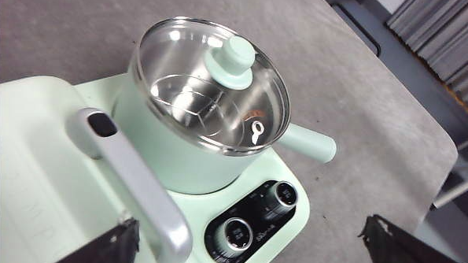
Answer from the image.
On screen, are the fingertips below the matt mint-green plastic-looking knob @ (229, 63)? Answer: Yes.
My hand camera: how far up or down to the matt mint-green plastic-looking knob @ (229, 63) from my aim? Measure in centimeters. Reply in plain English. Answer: Estimate: 2.7 cm up.
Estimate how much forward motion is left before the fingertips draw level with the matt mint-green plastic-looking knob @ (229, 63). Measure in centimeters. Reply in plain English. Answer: 20.5 cm along the approach axis.
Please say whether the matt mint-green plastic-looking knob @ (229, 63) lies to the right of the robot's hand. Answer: No
